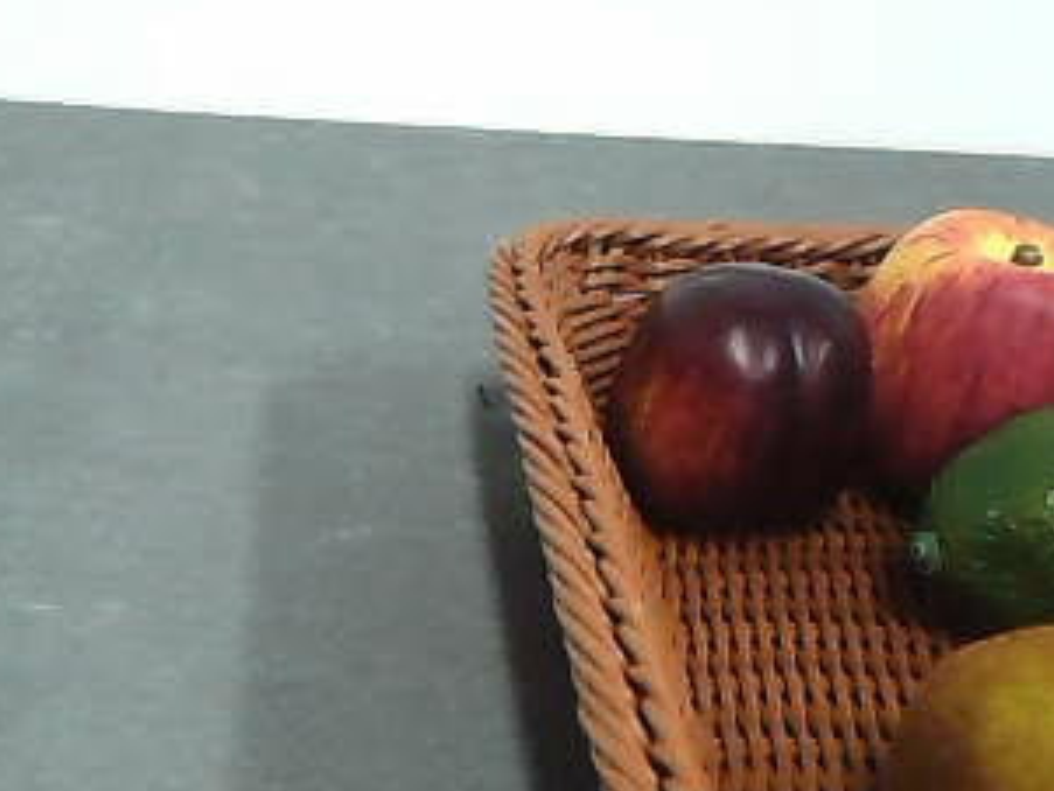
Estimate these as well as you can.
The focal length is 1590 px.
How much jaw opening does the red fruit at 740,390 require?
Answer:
6.0 centimeters
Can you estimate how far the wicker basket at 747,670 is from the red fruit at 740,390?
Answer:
6.6 centimeters
